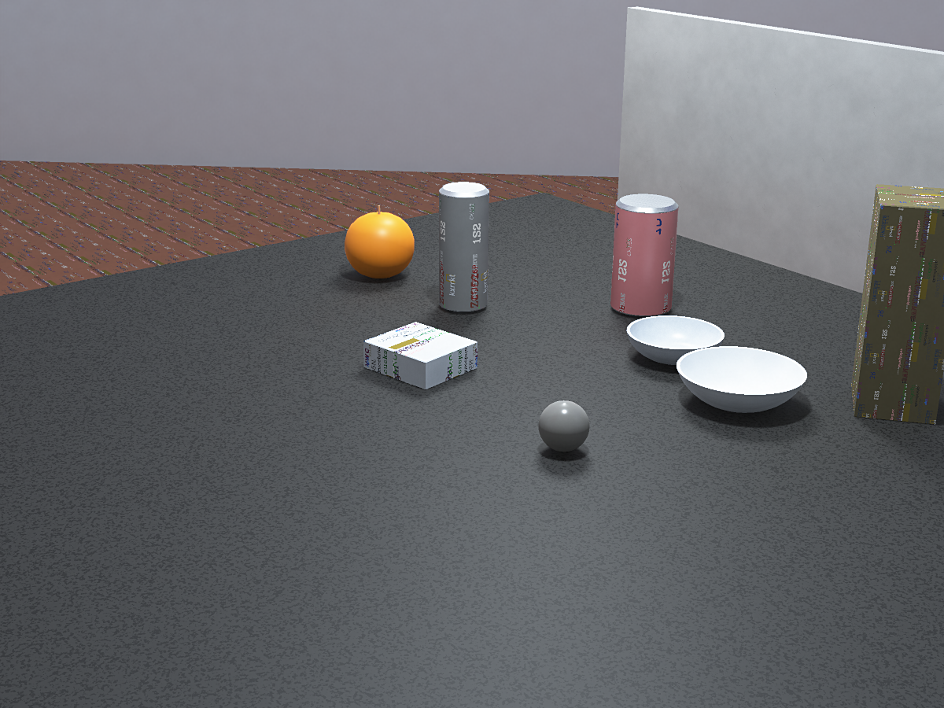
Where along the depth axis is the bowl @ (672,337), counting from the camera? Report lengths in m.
About 1.35 m.
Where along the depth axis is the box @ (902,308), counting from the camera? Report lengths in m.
About 1.15 m.
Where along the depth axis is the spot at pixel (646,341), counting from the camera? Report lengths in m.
About 1.34 m.
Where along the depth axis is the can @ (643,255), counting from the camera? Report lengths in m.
About 1.40 m.
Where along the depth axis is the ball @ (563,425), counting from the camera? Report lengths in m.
About 1.10 m.
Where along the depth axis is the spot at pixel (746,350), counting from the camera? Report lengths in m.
About 1.26 m.
